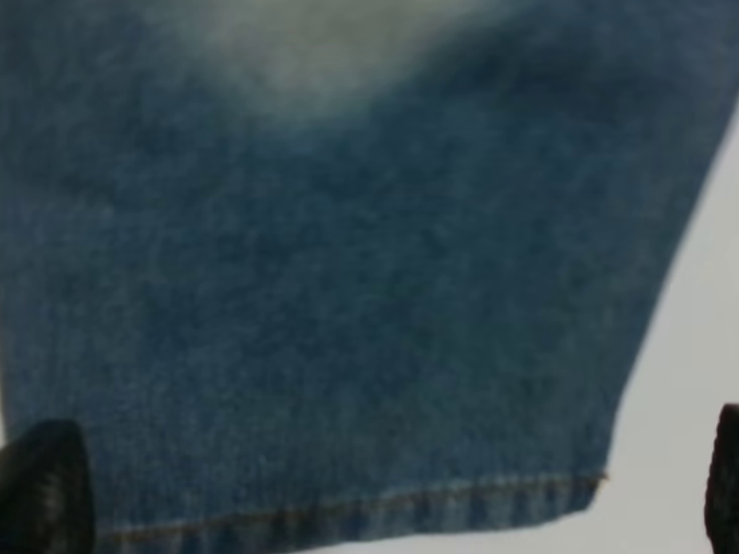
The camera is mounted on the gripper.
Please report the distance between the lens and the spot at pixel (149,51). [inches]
6.9 inches
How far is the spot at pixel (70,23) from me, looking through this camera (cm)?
16.7 centimetres
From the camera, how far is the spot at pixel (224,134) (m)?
0.187 metres
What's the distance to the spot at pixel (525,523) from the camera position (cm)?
26.8 centimetres
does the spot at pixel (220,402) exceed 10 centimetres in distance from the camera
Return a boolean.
true
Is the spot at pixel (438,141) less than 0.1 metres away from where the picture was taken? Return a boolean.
false
